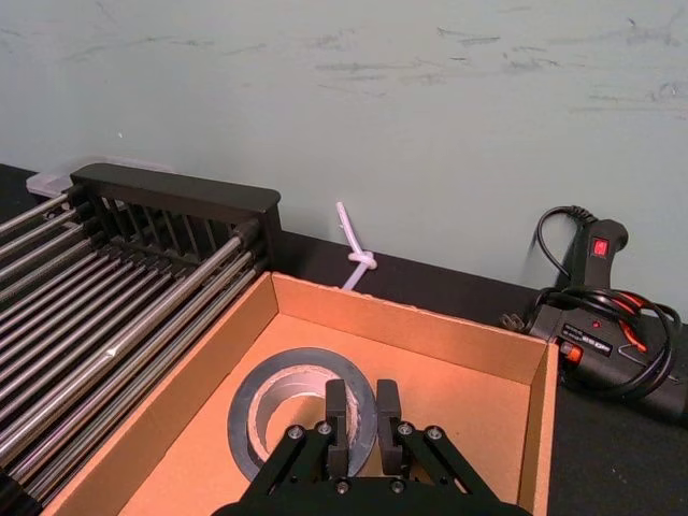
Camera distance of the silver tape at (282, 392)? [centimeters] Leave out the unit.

18.5

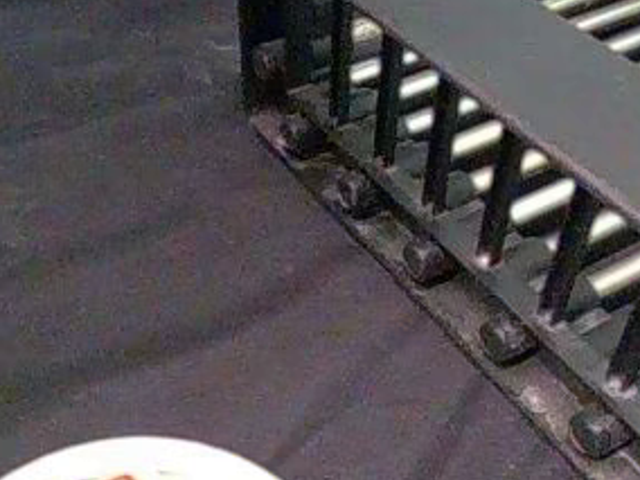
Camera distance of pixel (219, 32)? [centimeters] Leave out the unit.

34.2

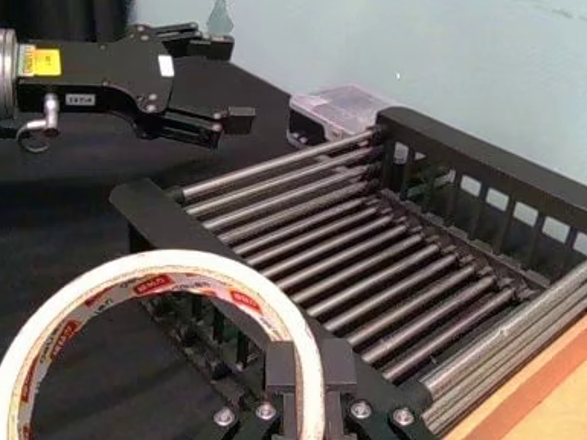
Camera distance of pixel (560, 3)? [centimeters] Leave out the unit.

45.8

